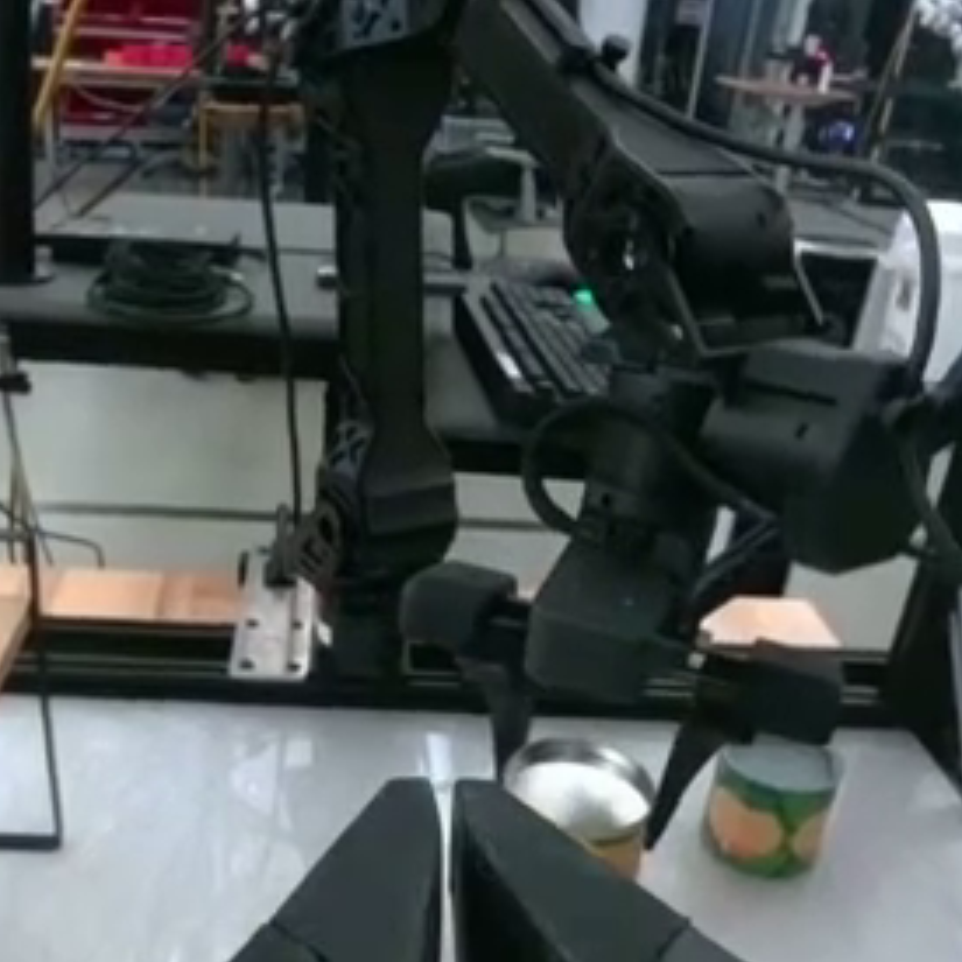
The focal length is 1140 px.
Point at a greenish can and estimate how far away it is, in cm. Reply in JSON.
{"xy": [771, 795], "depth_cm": 57.9}
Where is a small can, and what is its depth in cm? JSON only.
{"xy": [585, 788], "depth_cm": 49.7}
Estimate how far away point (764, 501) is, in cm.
41.8
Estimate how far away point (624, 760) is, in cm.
51.1
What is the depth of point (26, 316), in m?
1.021
